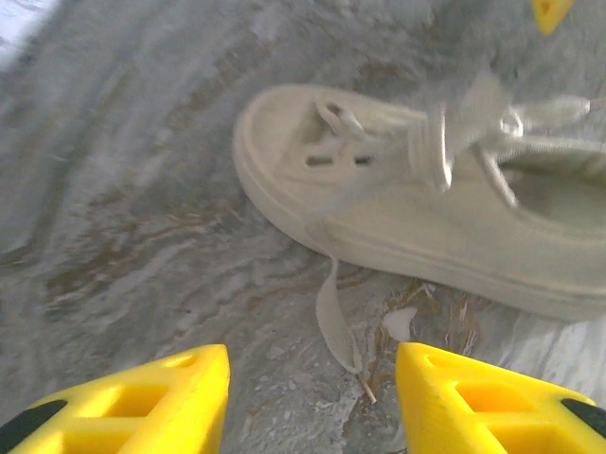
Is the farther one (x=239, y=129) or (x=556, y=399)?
(x=239, y=129)

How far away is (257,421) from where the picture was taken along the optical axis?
0.21 meters

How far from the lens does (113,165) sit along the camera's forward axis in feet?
0.99

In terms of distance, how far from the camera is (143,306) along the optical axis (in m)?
0.25

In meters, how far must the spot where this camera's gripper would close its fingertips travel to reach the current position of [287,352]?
0.14

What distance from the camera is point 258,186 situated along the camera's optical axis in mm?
216

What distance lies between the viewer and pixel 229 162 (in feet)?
0.93

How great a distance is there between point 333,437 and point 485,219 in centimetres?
13.9

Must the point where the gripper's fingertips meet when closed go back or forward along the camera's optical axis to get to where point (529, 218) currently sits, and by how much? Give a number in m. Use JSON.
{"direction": "forward", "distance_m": 0.060}

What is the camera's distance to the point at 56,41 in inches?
15.14

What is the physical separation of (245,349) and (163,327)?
0.06 m

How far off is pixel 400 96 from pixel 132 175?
0.22 meters

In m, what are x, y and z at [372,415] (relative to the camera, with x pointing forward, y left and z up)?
(0.201, -0.035, -0.103)

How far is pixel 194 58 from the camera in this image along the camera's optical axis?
339 millimetres

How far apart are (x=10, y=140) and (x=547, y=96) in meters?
0.45

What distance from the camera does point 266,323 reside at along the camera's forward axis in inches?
9.08

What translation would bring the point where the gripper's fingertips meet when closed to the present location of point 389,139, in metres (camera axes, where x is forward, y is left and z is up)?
(0.096, -0.040, 0.080)

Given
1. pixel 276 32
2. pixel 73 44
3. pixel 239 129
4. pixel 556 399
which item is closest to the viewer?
pixel 556 399

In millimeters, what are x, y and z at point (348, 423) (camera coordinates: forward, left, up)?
(202, -23, -107)

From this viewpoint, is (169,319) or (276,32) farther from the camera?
(276,32)

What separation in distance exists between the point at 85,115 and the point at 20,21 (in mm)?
162

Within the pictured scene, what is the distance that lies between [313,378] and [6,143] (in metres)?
0.34

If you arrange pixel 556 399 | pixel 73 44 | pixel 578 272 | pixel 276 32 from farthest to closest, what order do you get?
pixel 73 44
pixel 276 32
pixel 578 272
pixel 556 399

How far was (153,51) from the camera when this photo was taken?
0.35m

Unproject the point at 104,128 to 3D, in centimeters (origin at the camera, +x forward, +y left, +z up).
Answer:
(32.2, 17.7, 8.7)

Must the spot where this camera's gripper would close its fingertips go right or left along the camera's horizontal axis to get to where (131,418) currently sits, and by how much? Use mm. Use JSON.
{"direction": "left", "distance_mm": 30}

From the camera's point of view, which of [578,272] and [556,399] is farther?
[578,272]
